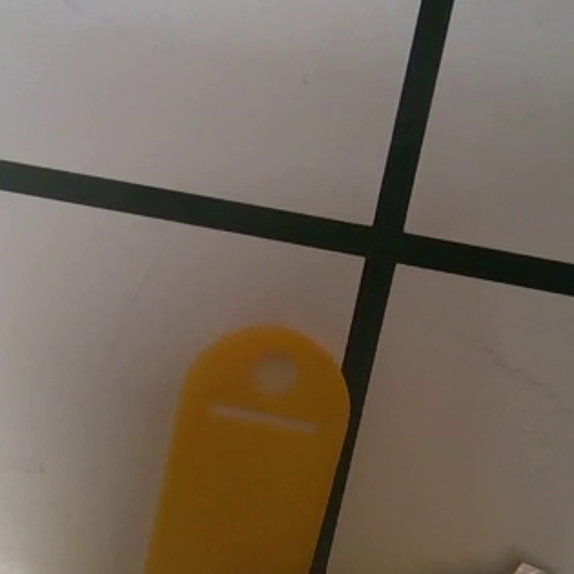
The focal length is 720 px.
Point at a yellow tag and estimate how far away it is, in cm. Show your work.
Position in the image: (263, 416)
Opposite edges: (166, 472), (323, 505)
Span in pixels = √((323 − 166)² + (505 − 472)²) = 160 px
Real span ≈ 2.2 cm
Distance = focal length × real span / span in pixels = 720 × 2.2 / 160 = 9.9 cm
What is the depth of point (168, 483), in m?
0.100
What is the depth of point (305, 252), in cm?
9.4
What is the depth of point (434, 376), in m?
0.094
